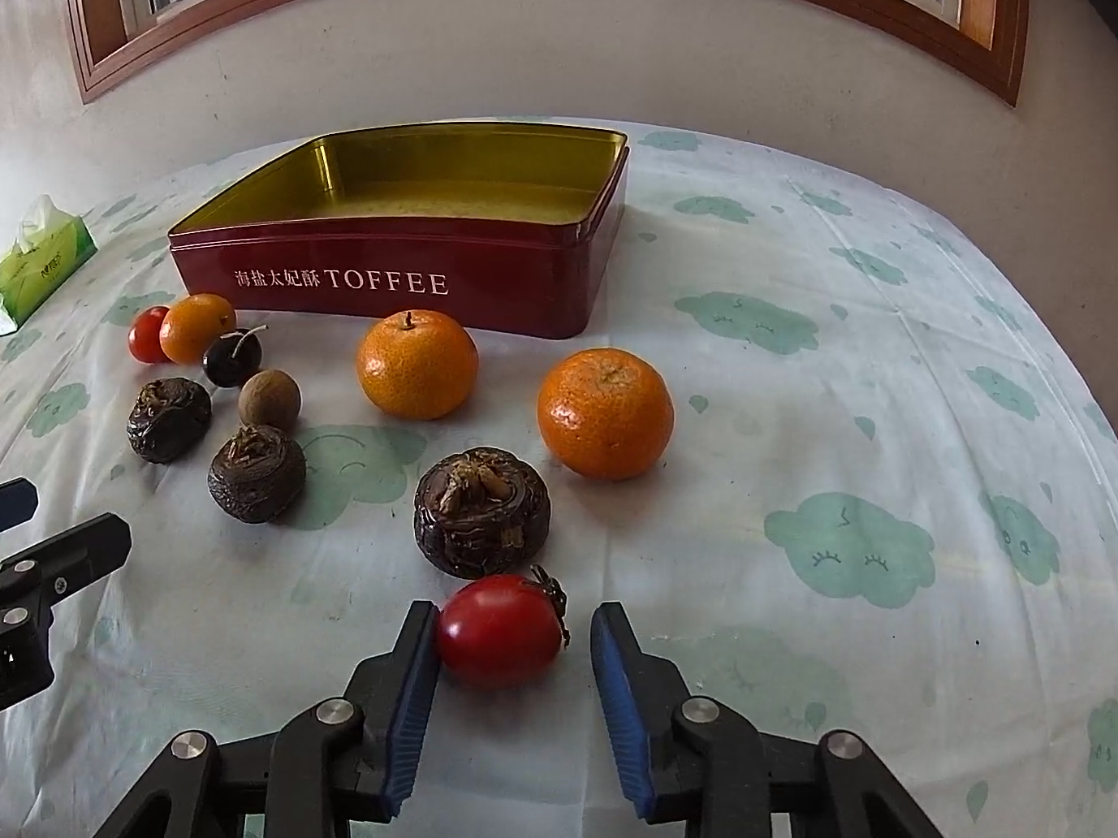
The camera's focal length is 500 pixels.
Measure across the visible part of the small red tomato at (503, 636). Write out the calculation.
Actual size ≈ 2.6 cm
Edges: (492, 575), (513, 685)
Apparent size = sqrt((513 - 492)^2 + (685 - 575)^2) = 112 px
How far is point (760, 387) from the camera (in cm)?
18.2
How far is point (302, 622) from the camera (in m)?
0.130
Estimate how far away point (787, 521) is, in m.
0.145
